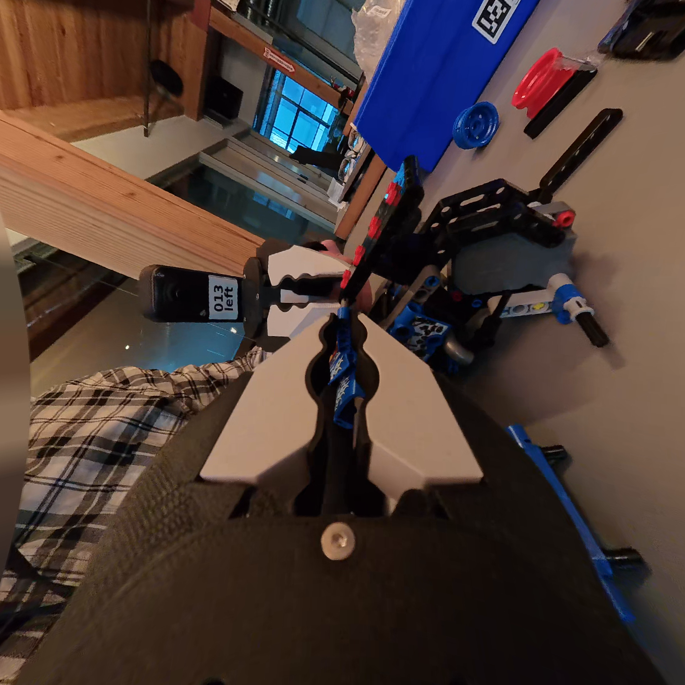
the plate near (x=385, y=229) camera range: 118 mm.
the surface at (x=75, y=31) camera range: 2701 mm.
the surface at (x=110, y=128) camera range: 3128 mm.
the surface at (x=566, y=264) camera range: 119 mm.
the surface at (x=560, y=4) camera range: 229 mm.
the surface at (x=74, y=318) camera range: 2544 mm.
